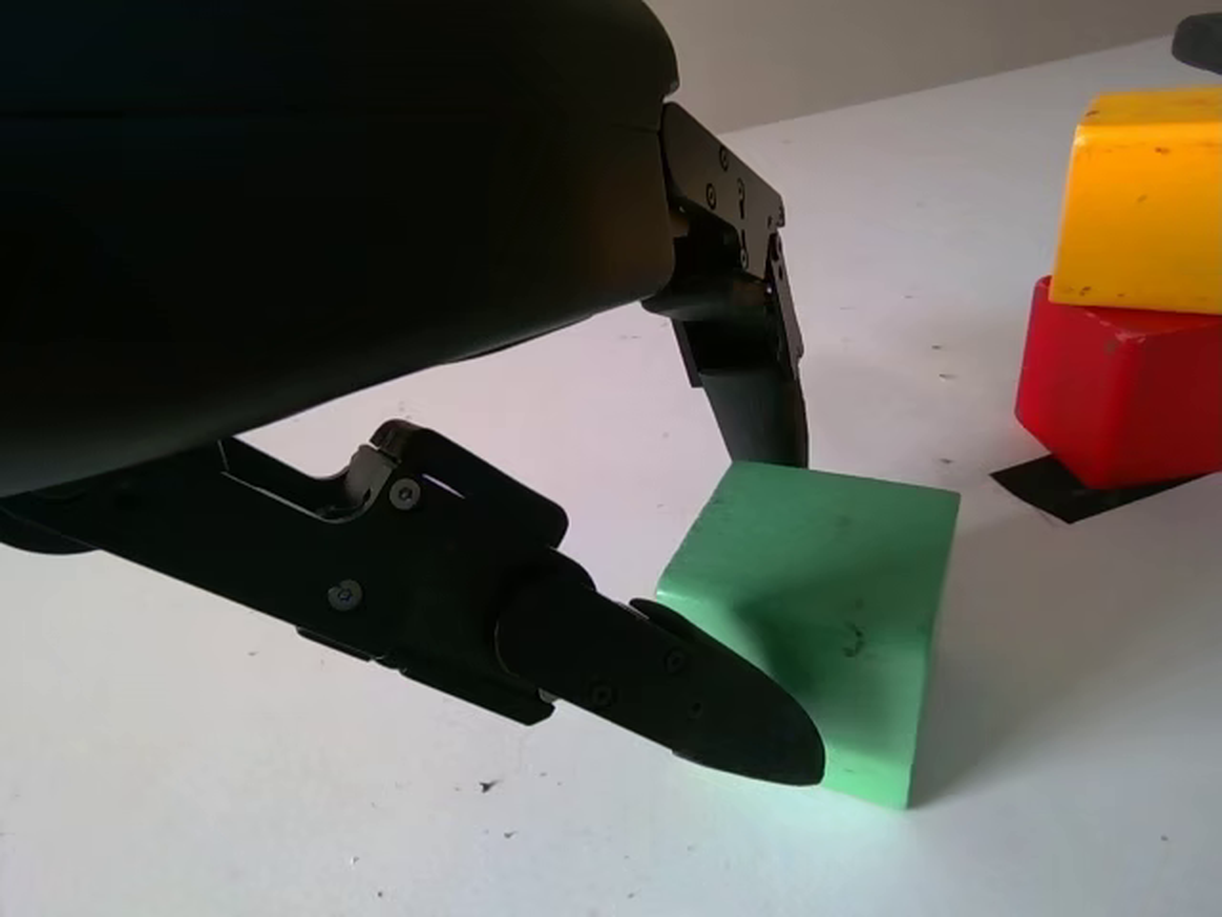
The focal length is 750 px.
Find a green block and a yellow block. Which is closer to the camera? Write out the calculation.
Green block: pixel (812, 572), depth ≈ 14.1 cm
Yellow block: pixel (1142, 191), depth ≈ 18.3 cm
Depths: 14.1 < 18.3
Closer to the camera: green block
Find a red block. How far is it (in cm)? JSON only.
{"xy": [1121, 383], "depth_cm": 20.0}
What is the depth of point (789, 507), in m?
0.155
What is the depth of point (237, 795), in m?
0.180
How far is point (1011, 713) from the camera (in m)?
0.168
